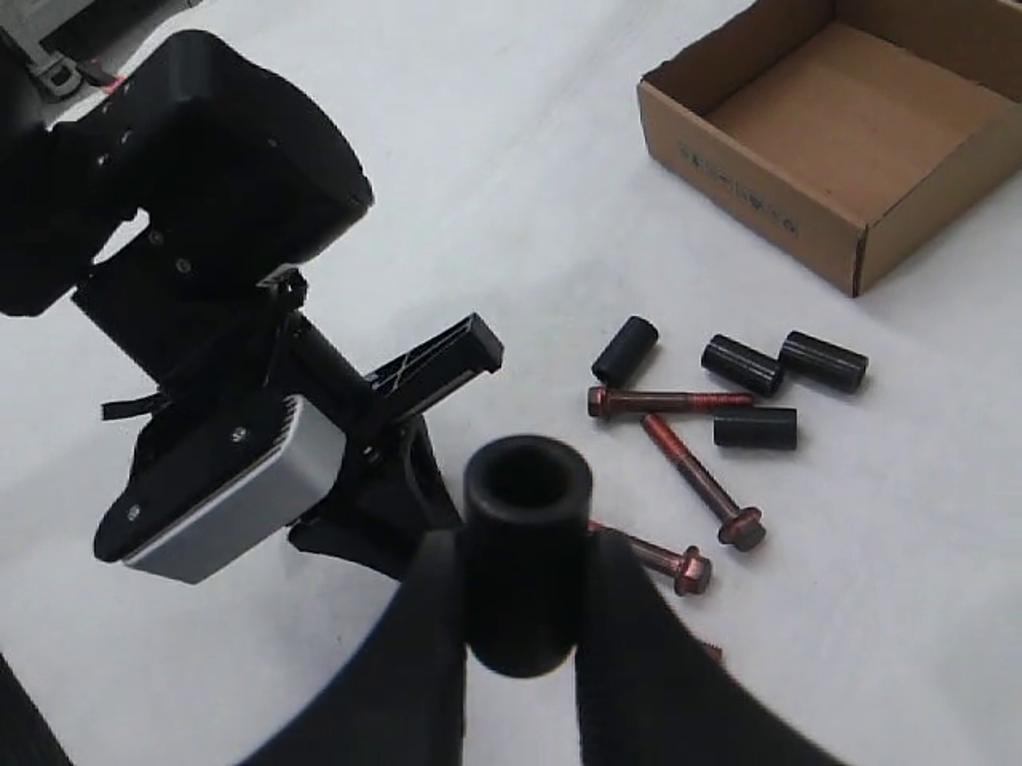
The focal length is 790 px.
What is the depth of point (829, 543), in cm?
32.2
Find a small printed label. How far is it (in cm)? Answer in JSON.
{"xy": [693, 158], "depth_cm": 41.4}
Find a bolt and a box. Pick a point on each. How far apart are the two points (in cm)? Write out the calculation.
Bolt: pixel (609, 402), depth ≈ 37.2 cm
Box: pixel (847, 126), depth ≈ 43.2 cm
Gap across the image ≈ 20.0 cm
Depth gap = 43.2 - 37.2 = 6.0 cm
Distance = √(gap across the image² + depth gap²) = √(20.0² + 6.0²) = 20.9 cm
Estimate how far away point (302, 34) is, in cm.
64.4
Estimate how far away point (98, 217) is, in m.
0.227
